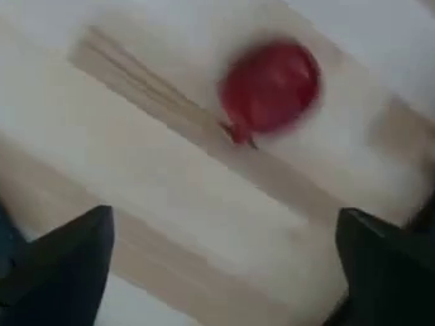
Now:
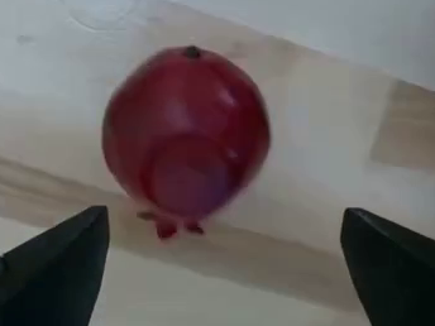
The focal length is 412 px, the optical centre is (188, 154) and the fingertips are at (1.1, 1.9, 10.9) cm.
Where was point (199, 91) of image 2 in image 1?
[293, 65]
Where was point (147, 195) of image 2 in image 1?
[242, 112]
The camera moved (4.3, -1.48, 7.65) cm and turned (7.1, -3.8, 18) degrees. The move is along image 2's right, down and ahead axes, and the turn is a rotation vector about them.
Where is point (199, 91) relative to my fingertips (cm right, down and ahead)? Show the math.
Match in image 1: (293, 65)
Lens distortion: small
Corrected for the turn = (293, 65) rotated by (-7.1, 3.8, -18) degrees = (295, 84)
Shift in x = 295 − 199 = 96 px
Pixels from centre = 295 − 188 = 107 px
Depth = (focal length × move right − pixels from centre × move ahead) ÷ shift = (412 × 4.3 − 107 × 7.65) ÷ 96 = (1771.6 − 818.55) ÷ 96 = 953.05 ÷ 96 = 9.9 cm
Right of the camera = (x − centre x) × depth ÷ focal length = (199 − 188) × 9.9 ÷ 412 = 0.3 cm
Down from the camera = (y − centre y) × depth ÷ focal length = (91 − 154) × 9.9 ÷ 412 = -1.5 cm
Offset = (right, down, depth) − fingertips = (0.3, -1.5, 9.9) − (1.1, 1.9, 10.9) = (-0.8, -3.4, -1.0) cm
Is that point where the fingertips would close? no
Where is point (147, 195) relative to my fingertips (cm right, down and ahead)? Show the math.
Match in image 1: (242, 112)
Lens distortion: small
Corrected for the turn = (242, 112) rotated by (-7.1, 3.8, -18) degrees = (261, 143)
Shift in x = 261 − 147 = 114 px
Pixels from centre = 261 − 188 = 73 px
Depth = (focal length × move right − pixels from centre × move ahead) ÷ shift = (412 × 4.3 − 73 × 7.65) ÷ 114 = (1771.6 − 558.45) ÷ 114 = 1213.15 ÷ 114 = 10.6 cm
Right of the camera = (x − centre x) × depth ÷ focal length = (147 − 188) × 10.6 ÷ 412 = -1.1 cm
Down from the camera = (y − centre y) × depth ÷ focal length = (195 − 154) × 10.6 ÷ 412 = 1.1 cm
Offset = (right, down, depth) − fingertips = (-1.1, 1.1, 10.6) − (1.1, 1.9, 10.9) = (-2.2, -0.8, -0.3) cm
Is that point where the fingertips would close? maybe
